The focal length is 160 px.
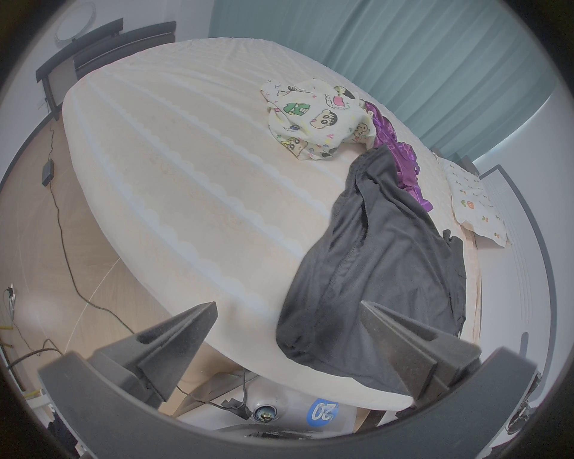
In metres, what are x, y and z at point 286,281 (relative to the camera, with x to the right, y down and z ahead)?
(0.000, 0.058, 0.169)

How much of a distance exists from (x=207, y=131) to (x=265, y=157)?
10.9 centimetres

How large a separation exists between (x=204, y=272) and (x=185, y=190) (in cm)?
10.0

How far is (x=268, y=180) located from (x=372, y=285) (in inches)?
8.39

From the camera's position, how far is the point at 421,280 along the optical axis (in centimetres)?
25.0

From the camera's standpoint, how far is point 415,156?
35.5cm

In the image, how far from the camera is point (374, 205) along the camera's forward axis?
263 mm

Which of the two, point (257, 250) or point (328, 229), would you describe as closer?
point (257, 250)

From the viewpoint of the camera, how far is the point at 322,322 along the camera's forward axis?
15.7 centimetres

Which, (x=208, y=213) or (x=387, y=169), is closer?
(x=208, y=213)

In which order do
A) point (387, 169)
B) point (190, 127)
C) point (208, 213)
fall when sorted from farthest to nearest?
point (387, 169) → point (190, 127) → point (208, 213)

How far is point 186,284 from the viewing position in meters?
0.13

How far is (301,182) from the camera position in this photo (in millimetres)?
231

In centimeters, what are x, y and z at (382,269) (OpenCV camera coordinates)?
(15.1, 6.3, 21.6)

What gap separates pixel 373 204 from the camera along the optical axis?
0.854 feet

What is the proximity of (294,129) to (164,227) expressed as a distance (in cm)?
24.6

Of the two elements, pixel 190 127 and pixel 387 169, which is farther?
pixel 387 169

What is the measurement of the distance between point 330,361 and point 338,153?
35.4 centimetres

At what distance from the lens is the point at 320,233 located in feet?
0.68

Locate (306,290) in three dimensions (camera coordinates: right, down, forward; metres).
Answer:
(0.022, 0.067, 0.164)

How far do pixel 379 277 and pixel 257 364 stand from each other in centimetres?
20.2

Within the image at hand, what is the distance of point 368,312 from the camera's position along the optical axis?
0.263ft

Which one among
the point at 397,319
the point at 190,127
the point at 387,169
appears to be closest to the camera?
the point at 397,319
